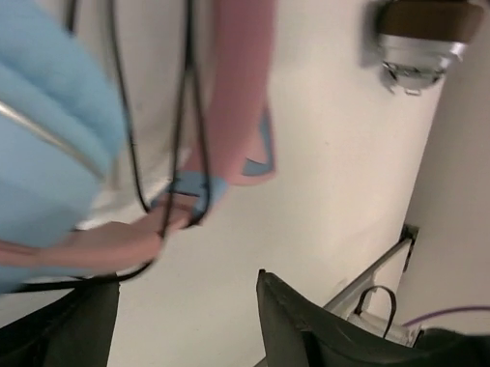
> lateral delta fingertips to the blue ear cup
Looks like 26 mm to the left.
